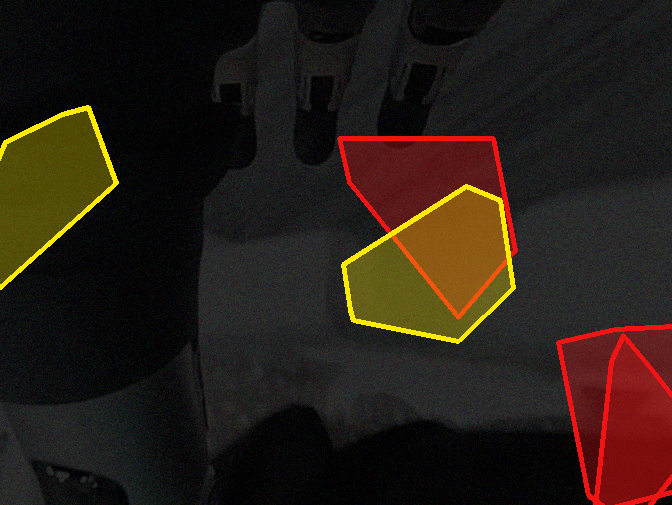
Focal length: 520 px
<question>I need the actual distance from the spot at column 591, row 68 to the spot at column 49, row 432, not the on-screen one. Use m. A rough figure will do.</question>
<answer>0.68 m</answer>
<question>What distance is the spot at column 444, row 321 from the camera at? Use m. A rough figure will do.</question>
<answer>0.16 m</answer>
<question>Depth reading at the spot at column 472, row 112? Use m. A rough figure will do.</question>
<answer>0.71 m</answer>
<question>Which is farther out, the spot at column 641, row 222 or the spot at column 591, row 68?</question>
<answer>the spot at column 591, row 68</answer>
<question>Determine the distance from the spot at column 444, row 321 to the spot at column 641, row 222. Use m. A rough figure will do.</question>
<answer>0.05 m</answer>
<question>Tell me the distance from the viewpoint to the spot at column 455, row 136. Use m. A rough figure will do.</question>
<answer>0.72 m</answer>
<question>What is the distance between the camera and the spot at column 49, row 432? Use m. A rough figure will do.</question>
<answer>0.06 m</answer>
